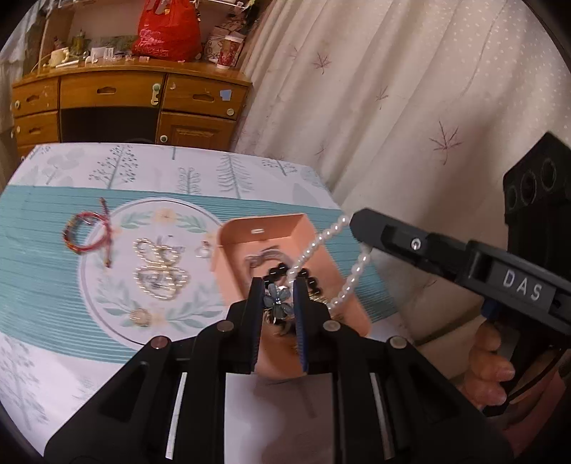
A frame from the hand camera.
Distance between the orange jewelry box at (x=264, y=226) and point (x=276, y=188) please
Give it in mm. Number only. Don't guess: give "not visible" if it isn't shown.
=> 144
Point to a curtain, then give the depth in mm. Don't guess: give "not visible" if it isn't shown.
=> (x=393, y=107), 362 millimeters
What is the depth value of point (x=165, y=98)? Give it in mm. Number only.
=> 663
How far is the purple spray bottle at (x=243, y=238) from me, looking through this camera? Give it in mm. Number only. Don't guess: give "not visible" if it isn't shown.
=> not visible
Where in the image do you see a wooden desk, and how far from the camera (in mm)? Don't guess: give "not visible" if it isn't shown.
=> (x=125, y=104), 600 millimeters
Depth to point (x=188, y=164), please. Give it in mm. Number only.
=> 347
